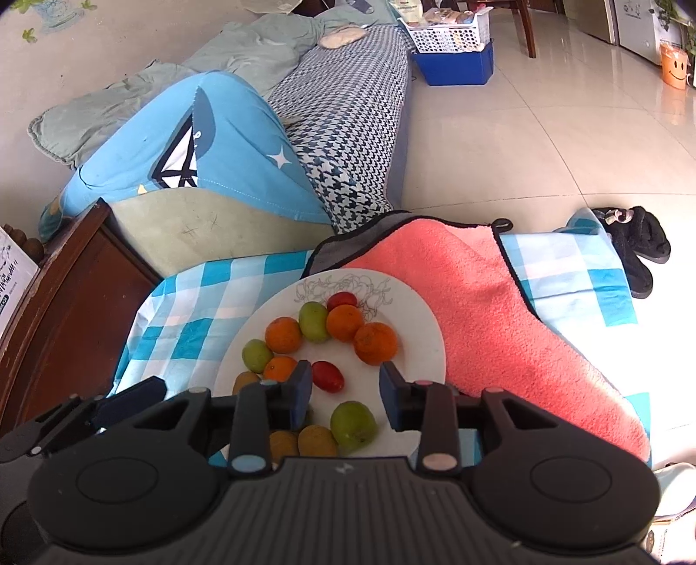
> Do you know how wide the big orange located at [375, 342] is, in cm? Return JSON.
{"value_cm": 3.3}
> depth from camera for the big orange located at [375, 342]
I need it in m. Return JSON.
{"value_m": 0.225}
